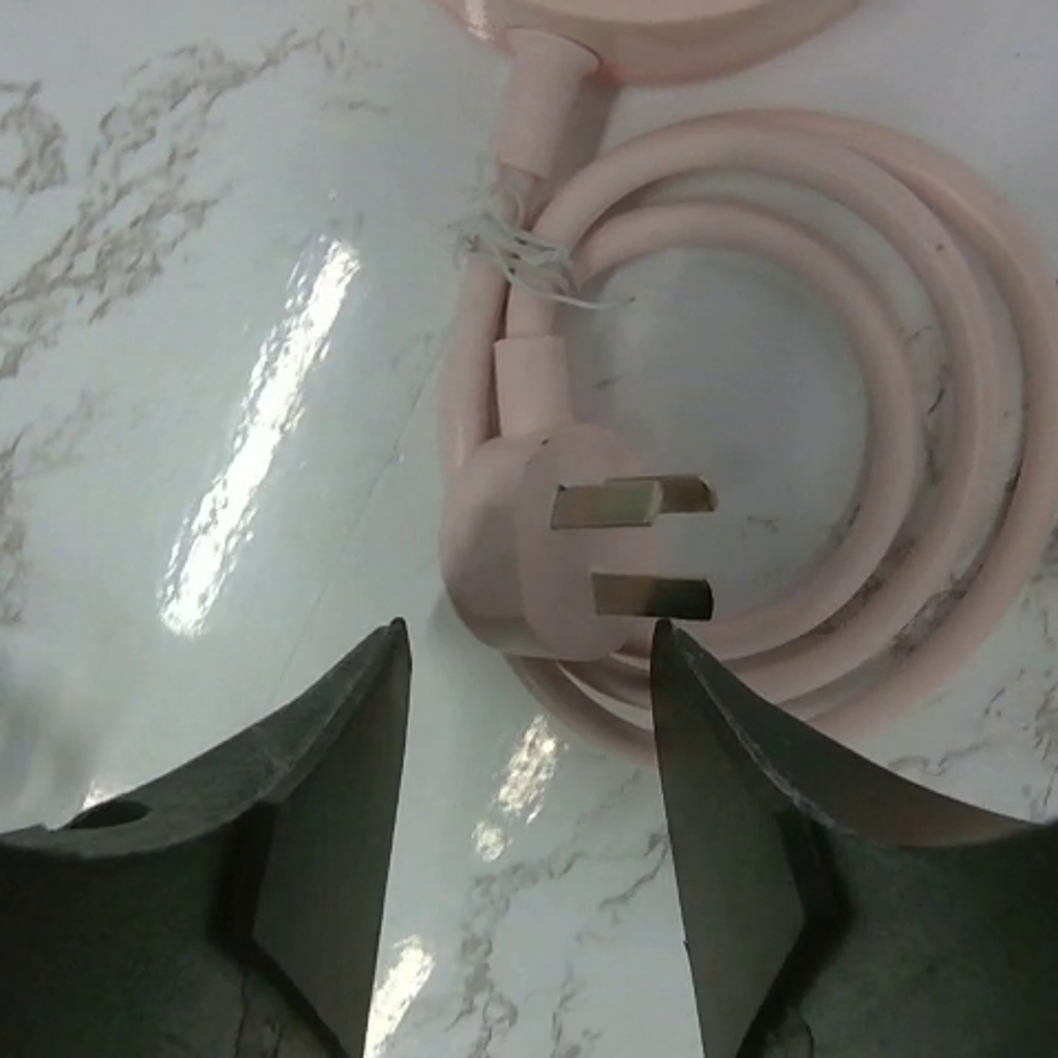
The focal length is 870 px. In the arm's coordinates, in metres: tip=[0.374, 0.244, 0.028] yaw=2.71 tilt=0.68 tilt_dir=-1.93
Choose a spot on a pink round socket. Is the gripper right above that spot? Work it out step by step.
Pink round socket: at (649, 42)
Going straight down, the gripper lands at: (529, 651)
Error right in the picture ~ 0.019 m
Error up in the picture ~ 0.099 m
Picture right, in the arm's axes = (cos(yaw), sin(yaw)) = (cos(2.71), sin(2.71)) = (-0.908, 0.418)
Picture up, in the arm's axes = (-sin(yaw), cos(yaw)) = (-0.418, -0.908)
Move = error right * picture right + error up * picture up = 0.019 * (-0.908, 0.418) + 0.099 * (-0.418, -0.908) = (-0.059, -0.082) m
Target = tip + move = (0.374, 0.244) + (-0.059, -0.082) = (0.315, 0.162) m
Length of the move = sqrt((-0.059)**2 + (-0.082)**2) = 0.101 m
Lined up (within 0.02 m)? 0.101 >= 0.02, so no
